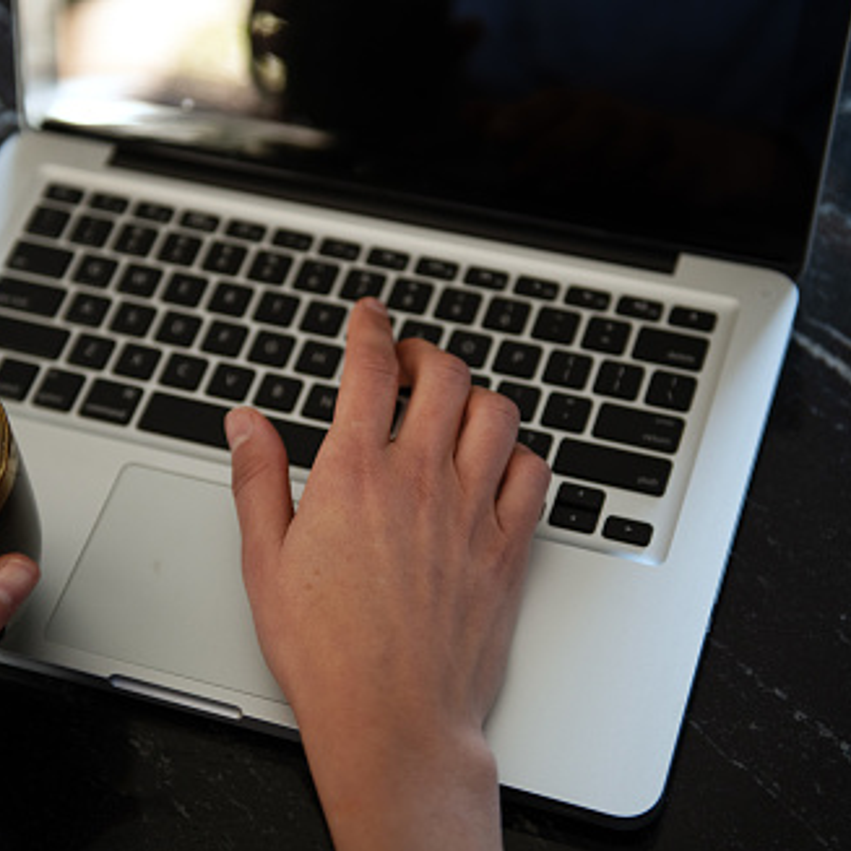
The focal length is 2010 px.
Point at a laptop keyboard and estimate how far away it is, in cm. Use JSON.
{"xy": [284, 342], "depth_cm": 74.0}
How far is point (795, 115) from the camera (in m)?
0.710
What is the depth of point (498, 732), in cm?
64.8
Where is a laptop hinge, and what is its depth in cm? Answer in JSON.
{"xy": [389, 206], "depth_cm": 77.7}
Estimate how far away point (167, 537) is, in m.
0.698
